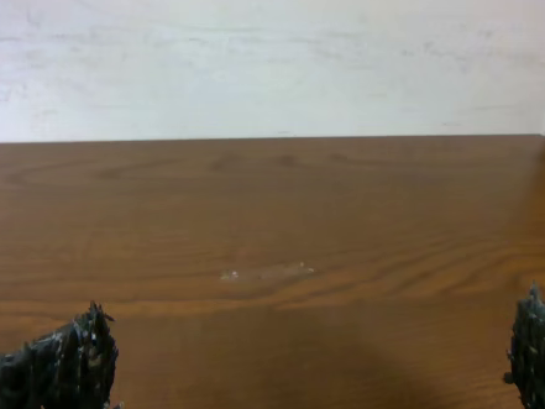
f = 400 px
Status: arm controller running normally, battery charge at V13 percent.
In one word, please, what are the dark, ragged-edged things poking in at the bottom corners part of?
Gripper

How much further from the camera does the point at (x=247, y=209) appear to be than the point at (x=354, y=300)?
Approximately 11.7cm.

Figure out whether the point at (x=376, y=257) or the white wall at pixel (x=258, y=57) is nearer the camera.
The point at (x=376, y=257).

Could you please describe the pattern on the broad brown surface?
It has a wood grain pattern with darker streaks.

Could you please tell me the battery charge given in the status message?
The battery charge is V13 percent.

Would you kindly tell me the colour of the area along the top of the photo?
The area along the top is white with faint greyish marks.

